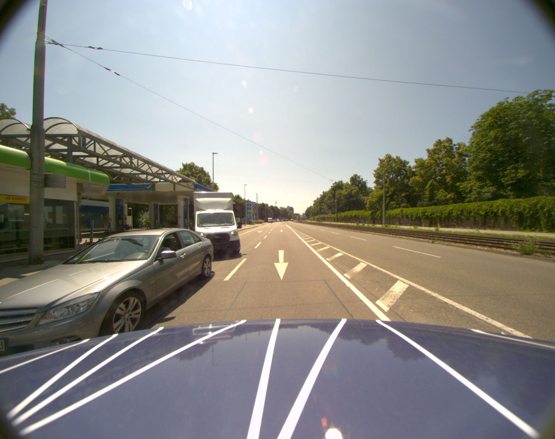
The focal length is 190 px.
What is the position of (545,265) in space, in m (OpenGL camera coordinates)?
(9.10, -1.50, -6.66)

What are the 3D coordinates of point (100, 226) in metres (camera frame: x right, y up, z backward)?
(-26.71, -0.73, -29.16)

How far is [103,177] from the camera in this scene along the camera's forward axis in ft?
31.4

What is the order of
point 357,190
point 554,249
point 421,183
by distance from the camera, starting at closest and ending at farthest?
point 554,249 → point 421,183 → point 357,190

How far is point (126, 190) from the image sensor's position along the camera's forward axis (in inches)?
820

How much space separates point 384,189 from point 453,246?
3065cm

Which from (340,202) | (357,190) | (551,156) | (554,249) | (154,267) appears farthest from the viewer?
(340,202)

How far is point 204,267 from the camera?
208 inches

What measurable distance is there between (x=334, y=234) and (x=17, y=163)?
64.6ft

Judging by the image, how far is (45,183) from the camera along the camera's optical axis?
278 inches

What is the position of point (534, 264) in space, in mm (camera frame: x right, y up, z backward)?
(9031, -1514, -6878)

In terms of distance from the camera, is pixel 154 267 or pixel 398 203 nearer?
pixel 154 267

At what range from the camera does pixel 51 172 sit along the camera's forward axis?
7.37 meters

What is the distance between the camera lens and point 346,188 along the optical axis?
68.5 metres

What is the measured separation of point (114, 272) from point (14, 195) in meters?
8.32

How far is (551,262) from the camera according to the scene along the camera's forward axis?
6771mm

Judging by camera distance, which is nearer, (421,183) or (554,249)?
(554,249)

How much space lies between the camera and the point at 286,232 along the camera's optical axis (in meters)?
24.0

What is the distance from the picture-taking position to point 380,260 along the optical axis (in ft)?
24.3

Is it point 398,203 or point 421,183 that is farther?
point 398,203

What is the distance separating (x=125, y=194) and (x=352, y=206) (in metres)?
63.7

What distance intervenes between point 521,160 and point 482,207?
545 centimetres

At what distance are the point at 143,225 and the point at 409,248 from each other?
53284mm
